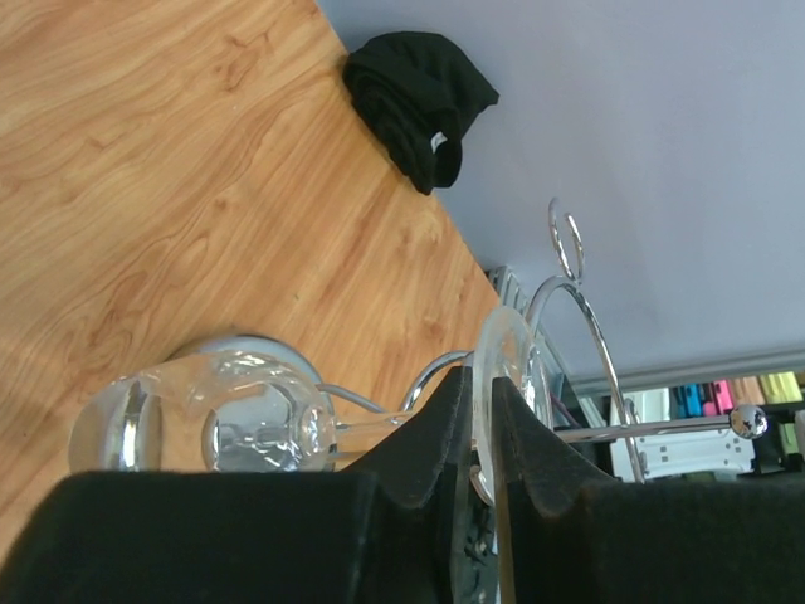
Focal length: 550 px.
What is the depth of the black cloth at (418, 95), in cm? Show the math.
Real size: about 14.1 cm
Endpoints: (371, 39), (461, 145)
Apparent size = sqrt((461 - 371)^2 + (145 - 39)^2) = 139 px
Distance from the camera = focal length * real size / apparent size = 550 * 14.1 / 139 = 55.8 cm
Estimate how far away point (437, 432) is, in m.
0.09
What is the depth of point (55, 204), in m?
0.28
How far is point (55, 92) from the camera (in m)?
0.29
